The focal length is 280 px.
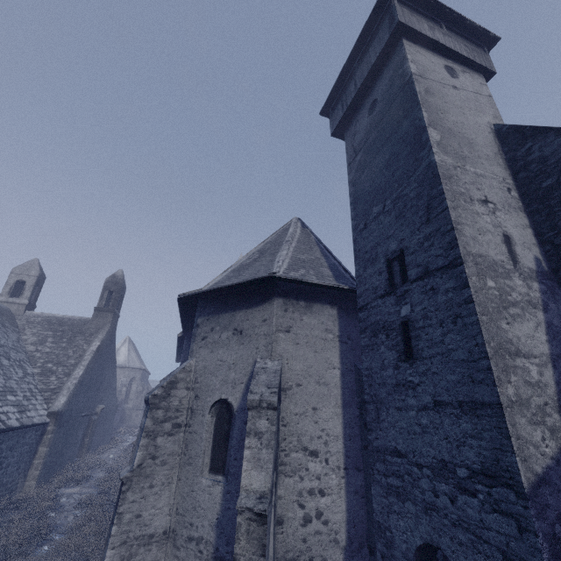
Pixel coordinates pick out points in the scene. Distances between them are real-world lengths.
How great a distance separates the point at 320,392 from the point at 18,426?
439 inches

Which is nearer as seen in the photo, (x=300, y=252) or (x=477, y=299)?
(x=477, y=299)

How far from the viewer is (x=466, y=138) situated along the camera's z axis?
6.82 m

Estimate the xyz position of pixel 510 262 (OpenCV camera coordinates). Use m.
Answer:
(4.43, -0.35, 5.40)

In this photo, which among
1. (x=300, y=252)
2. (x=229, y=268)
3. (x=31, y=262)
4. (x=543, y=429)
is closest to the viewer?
(x=543, y=429)

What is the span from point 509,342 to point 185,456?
26.9 ft

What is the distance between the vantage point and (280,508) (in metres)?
6.29

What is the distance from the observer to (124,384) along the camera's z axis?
37344mm

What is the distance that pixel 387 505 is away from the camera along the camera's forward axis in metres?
5.73

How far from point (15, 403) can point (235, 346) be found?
10009 mm

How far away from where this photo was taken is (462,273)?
195 inches

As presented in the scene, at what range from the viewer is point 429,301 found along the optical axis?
556 centimetres

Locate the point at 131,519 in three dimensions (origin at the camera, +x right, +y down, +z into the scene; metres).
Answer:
(-3.62, 5.82, 6.84)

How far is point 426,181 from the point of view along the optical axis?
20.2ft

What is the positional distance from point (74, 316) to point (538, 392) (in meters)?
24.7

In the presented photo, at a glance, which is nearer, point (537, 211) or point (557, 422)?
point (557, 422)

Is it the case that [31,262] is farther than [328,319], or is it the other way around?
[31,262]

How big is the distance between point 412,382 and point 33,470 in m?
15.7

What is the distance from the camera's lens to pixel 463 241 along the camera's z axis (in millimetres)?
5195

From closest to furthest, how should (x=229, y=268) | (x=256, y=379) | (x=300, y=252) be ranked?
(x=256, y=379)
(x=300, y=252)
(x=229, y=268)

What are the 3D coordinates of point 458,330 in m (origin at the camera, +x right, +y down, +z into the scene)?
(3.07, 0.86, 4.85)

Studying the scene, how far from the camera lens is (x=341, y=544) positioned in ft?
21.0

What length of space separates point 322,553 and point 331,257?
8.15 metres
